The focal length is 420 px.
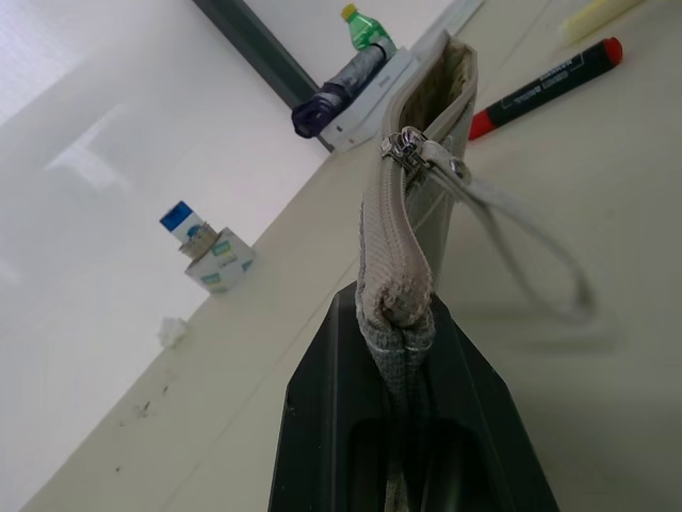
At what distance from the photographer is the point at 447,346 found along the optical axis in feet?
0.217

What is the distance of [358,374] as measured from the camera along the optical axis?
0.203ft

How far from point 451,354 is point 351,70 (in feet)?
2.043

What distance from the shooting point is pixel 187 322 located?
641mm

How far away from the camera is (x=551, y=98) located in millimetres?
307

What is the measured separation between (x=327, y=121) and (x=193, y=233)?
0.239 meters

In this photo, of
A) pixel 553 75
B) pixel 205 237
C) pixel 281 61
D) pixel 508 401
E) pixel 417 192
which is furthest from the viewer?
pixel 281 61

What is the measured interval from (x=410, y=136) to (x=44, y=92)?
846 millimetres

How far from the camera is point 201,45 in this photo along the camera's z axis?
2.596 feet

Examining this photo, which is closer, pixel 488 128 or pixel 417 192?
pixel 417 192

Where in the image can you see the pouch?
[410,212]

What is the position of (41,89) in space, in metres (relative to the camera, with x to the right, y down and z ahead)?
(-0.507, -0.290, 0.707)

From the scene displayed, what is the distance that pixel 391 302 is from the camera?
64 mm

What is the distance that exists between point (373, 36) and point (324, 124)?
0.614 ft

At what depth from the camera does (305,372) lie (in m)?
0.064

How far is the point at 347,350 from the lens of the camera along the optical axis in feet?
0.214

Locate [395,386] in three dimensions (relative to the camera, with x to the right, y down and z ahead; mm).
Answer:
(9, 20, 64)

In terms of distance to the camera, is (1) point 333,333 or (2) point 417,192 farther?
(2) point 417,192
